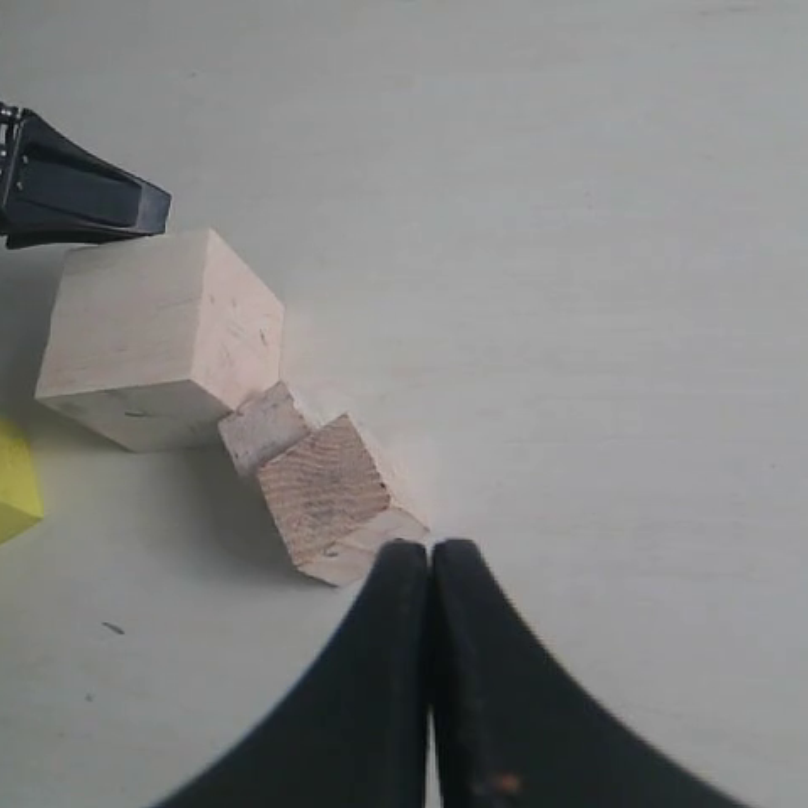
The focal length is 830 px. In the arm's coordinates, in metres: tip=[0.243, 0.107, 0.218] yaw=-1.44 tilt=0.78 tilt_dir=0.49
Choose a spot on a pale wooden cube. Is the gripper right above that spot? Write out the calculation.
Pale wooden cube: at (164, 341)
Spot straight below the gripper: (604, 661)
Offset right in the picture ≈ -0.176 m
Offset up in the picture ≈ 0.130 m
Picture right, in the arm's axes = (cos(yaw), sin(yaw)) = (cos(-1.44), sin(-1.44)) = (0.130, -0.991)
Picture up, in the arm's axes = (-sin(yaw), cos(yaw)) = (0.991, 0.130)
Move = offset right * picture right + offset up * picture up = -0.176 * (0.130, -0.991) + 0.130 * (0.991, 0.130) = (0.106, 0.191) m
Target = tip + move = (0.243, 0.107) + (0.106, 0.191) = (0.349, 0.298) m
Distance to move = sqrt(0.106^2 + 0.191^2) = 0.218 m
Lined up (within 0.02 m)? 0.218 >= 0.02, so no
